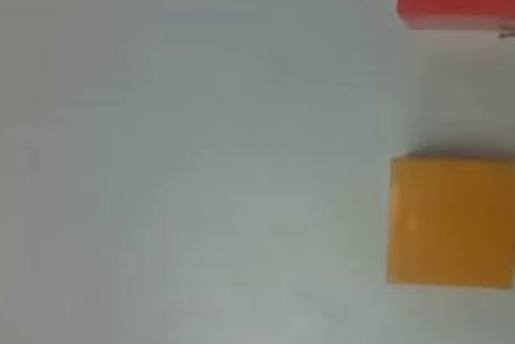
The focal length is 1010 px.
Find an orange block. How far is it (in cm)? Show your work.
Location: (454, 205)
Edge pixels: (451, 284), (457, 158)
Apparent size = sqrt((457 - 451)**2 + (284 - 158)**2) = 126 px
Real size ~ 4.0 cm
Distance from the camera = focal length * real size / apparent size = 1010 * 4.0 / 126 = 32.1 cm
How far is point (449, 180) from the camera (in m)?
0.32
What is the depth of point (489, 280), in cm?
32.0
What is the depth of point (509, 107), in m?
0.36
